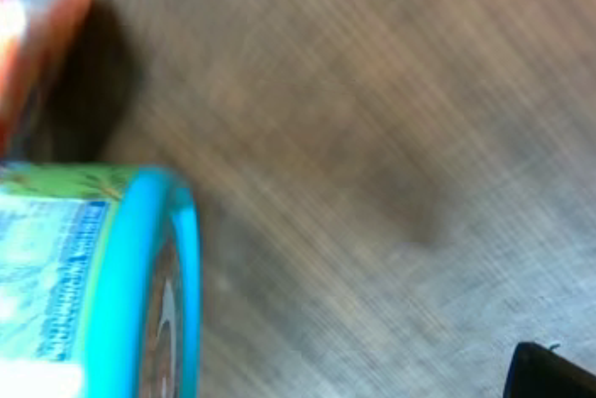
Under 0.091 meters from my fingertips to the can at (12, 363)? Write 1 for yes and 0 for no. Answer: 1
